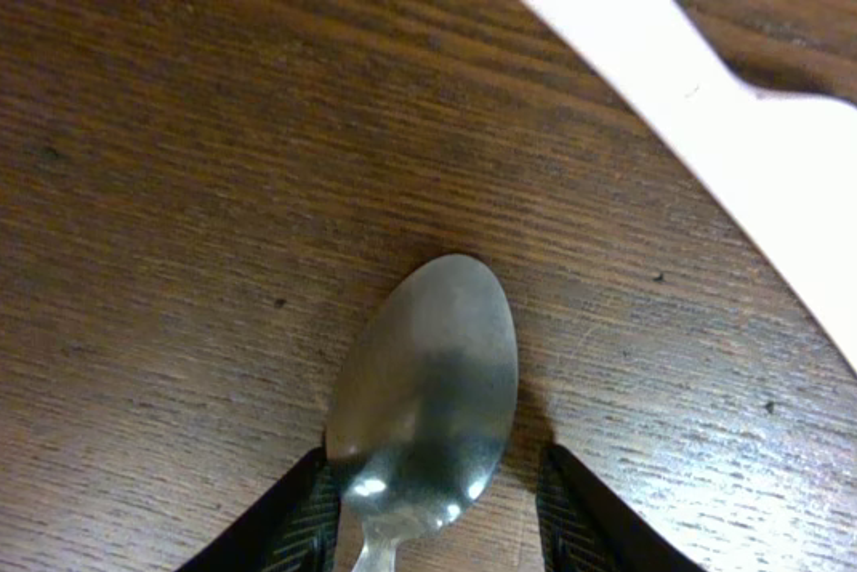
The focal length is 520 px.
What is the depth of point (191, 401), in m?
0.093
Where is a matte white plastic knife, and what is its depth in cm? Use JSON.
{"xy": [787, 154], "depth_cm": 7.7}
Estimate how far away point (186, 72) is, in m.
0.076
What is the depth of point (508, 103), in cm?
7.7
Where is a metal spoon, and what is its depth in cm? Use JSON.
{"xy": [428, 382], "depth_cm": 7.8}
